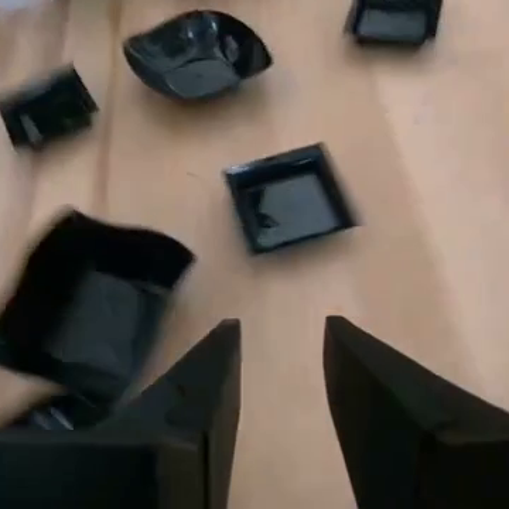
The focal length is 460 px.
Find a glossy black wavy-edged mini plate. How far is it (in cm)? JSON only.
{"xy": [195, 55], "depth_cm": 32.3}
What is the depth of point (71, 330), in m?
0.24
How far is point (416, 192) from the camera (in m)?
0.26
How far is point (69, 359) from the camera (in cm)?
23.5
